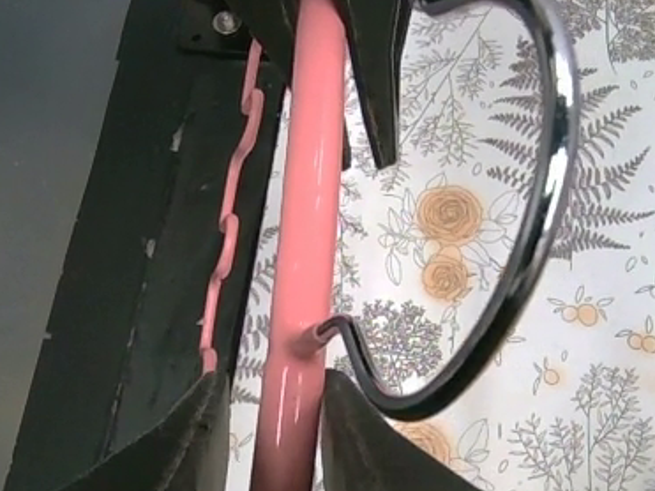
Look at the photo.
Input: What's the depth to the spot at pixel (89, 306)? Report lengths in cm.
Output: 42cm
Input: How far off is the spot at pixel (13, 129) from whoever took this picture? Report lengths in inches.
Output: 19in
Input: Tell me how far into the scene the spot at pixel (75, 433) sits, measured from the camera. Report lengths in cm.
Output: 39cm
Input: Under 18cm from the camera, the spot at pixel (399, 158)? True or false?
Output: false
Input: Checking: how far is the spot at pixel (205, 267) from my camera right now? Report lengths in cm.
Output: 43cm
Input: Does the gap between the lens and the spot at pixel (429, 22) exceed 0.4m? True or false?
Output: true
